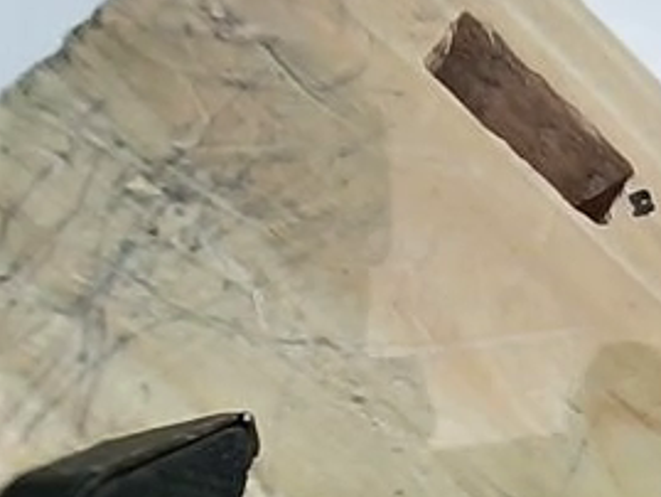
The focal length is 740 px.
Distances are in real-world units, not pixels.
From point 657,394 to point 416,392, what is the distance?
4.4cm

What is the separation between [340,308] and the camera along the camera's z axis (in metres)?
0.115

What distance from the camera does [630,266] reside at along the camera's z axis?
0.126 metres

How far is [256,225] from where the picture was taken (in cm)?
11.6

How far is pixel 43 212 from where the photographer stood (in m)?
0.111

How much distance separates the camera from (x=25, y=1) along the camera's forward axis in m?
0.137

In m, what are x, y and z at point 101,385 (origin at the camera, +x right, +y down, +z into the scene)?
(-0.029, 0.018, 0.105)

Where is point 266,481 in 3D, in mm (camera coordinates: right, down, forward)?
(-9, 32, 105)

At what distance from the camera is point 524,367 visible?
11.7 cm

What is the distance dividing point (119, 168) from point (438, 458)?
0.060 m

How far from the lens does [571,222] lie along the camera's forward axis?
12.7 centimetres

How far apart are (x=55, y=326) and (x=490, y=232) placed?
2.55 inches

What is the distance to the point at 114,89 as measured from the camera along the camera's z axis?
118mm

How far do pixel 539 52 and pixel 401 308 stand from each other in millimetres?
53

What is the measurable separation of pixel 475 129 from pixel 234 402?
0.060m

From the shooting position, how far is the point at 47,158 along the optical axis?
0.113 m

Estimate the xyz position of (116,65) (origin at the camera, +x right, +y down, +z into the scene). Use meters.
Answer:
(-0.028, -0.024, 0.119)
